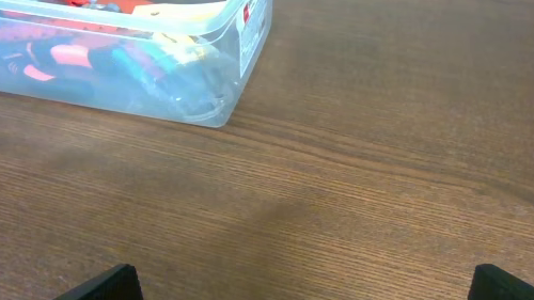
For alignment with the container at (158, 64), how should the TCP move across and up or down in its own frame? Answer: Left: 9.4 centimetres; up: 3.1 centimetres.
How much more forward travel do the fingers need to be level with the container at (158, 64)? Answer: 15.7 centimetres.
